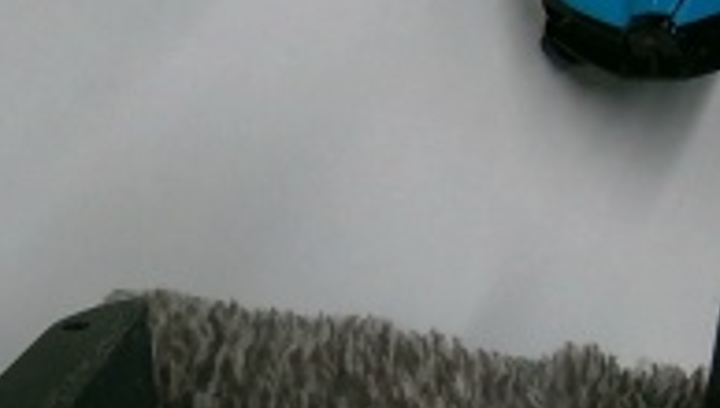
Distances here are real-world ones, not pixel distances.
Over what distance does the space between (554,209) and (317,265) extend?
58 millimetres

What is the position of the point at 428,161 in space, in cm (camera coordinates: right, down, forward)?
(1.6, -0.9, 18.9)

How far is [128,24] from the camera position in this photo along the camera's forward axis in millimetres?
194

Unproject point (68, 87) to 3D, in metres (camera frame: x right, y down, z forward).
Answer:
(-0.065, -0.025, 0.182)

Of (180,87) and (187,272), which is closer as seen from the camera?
(187,272)

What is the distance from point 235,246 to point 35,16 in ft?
0.242

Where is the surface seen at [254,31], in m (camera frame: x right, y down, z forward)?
(-0.025, -0.041, 0.199)

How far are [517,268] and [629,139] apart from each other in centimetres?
5.0

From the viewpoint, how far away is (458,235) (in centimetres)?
18.0

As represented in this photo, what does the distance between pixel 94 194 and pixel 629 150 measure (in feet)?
0.413

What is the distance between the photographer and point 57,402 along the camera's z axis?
7.0cm

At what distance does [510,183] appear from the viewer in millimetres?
189

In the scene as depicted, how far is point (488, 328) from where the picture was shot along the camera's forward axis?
0.170m

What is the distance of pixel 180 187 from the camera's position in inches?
6.88

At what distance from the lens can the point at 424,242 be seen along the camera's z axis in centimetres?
17.8

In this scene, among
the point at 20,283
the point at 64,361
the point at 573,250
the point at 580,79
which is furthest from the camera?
the point at 580,79

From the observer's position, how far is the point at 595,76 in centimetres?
21.0

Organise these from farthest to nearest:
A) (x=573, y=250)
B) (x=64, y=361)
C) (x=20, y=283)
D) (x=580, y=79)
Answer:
(x=580, y=79) → (x=573, y=250) → (x=20, y=283) → (x=64, y=361)

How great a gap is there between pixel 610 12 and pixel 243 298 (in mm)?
106

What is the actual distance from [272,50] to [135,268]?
6.4 centimetres

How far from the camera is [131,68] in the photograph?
0.616 feet

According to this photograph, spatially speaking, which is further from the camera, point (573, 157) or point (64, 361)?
point (573, 157)
